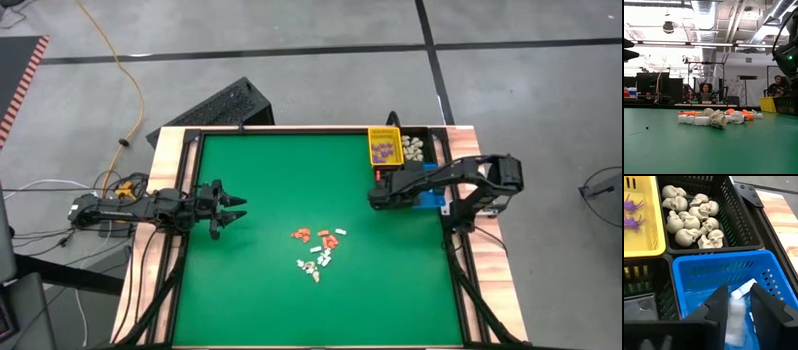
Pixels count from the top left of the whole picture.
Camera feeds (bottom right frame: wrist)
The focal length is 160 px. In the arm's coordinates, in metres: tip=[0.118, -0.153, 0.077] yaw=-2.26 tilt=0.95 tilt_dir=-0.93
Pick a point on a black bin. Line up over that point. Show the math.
Black bin: at (695, 222)
Where the gripper would land: (713, 315)
Offset right in the picture ≈ -0.035 m
Offset up in the picture ≈ 0.112 m
Picture right, in the arm's axes = (cos(yaw), sin(yaw)) = (cos(-2.26), sin(-2.26)) = (-0.636, -0.772)
Picture up, in the arm's axes = (-sin(yaw), cos(yaw)) = (0.772, -0.636)
Move = offset right × picture right + offset up × picture up = -0.035 × (-0.636, -0.772) + 0.112 × (0.772, -0.636) = (0.109, -0.044) m
New position = tip + move = (0.118, -0.153) + (0.109, -0.044) = (0.227, -0.197) m
Length of the move = √(0.109² + (-0.044)²) = 0.118 m
Lined up before moving (within 0.02 m)? 0.118 ≥ 0.02, so no
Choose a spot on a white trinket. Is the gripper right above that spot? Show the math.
White trinket: at (736, 302)
Where the gripper would land: (713, 315)
Offset right in the picture ≈ 0.026 m
Offset up in the picture ≈ 0.015 m
Picture right, in the arm's axes = (cos(yaw), sin(yaw)) = (cos(-2.26), sin(-2.26)) = (-0.636, -0.772)
Picture up, in the arm's axes = (-sin(yaw), cos(yaw)) = (0.772, -0.636)
Move = offset right × picture right + offset up × picture up = 0.026 × (-0.636, -0.772) + 0.015 × (0.772, -0.636) = (-0.005, -0.030) m
New position = tip + move = (0.118, -0.153) + (-0.005, -0.030) = (0.113, -0.183) m
Length of the move = √((-0.005)² + (-0.030)²) = 0.030 m
Lined up (within 0.02 m)? 0.030 ≥ 0.02, so no
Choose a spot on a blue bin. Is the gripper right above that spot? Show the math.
Blue bin: at (714, 270)
Where the gripper would land: (713, 315)
Offset right in the picture ≈ -0.009 m
Offset up in the picture ≈ 0.036 m
Picture right, in the arm's axes = (cos(yaw), sin(yaw)) = (cos(-2.26), sin(-2.26)) = (-0.636, -0.772)
Picture up, in the arm's axes = (-sin(yaw), cos(yaw)) = (0.772, -0.636)
Move = offset right × picture right + offset up × picture up = -0.009 × (-0.636, -0.772) + 0.036 × (0.772, -0.636) = (0.034, -0.016) m
New position = tip + move = (0.118, -0.153) + (0.034, -0.016) = (0.152, -0.169) m
Length of the move = √(0.034² + (-0.016)²) = 0.038 m
Lined up (within 0.02 m)? 0.038 ≥ 0.02, so no
